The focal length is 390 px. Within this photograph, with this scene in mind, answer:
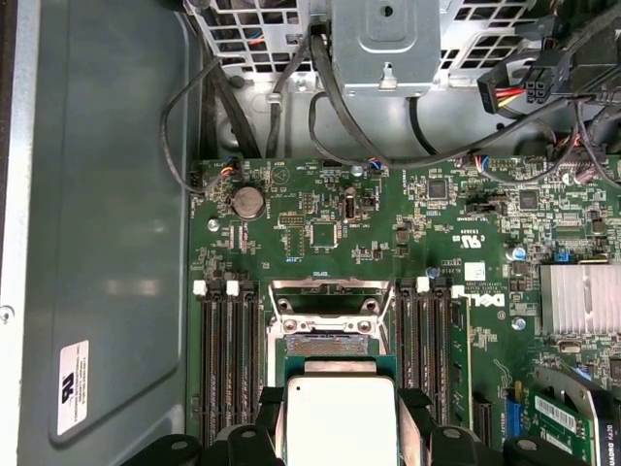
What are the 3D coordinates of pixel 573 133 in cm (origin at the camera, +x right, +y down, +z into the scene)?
(16.5, -6.5, 23.7)

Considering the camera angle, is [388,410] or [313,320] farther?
[313,320]

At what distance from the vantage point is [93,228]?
154 mm

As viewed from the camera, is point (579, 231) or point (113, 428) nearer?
point (113, 428)

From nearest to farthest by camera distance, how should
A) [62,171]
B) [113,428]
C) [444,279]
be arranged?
[62,171] → [113,428] → [444,279]

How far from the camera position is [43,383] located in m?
0.121

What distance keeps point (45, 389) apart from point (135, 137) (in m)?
0.118

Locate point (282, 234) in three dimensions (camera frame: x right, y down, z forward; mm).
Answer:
(-18, -2, 251)

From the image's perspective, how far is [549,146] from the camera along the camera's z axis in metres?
0.243

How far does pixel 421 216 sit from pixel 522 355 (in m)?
0.108

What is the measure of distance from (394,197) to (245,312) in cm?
12.1

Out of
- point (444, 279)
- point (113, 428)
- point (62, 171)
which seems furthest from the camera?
point (444, 279)

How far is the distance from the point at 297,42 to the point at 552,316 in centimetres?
22.5

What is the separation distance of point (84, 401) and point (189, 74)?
207mm

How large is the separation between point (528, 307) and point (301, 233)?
0.151 meters

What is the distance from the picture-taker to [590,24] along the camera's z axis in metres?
0.165

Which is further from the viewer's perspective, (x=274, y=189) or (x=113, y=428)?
(x=274, y=189)

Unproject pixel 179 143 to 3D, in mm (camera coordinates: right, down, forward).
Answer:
(-83, -61, 244)

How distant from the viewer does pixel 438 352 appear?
238 millimetres

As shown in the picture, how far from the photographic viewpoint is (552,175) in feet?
0.806

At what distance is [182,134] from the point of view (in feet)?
0.813

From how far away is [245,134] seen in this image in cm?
26.7

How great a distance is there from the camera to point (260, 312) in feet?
0.808
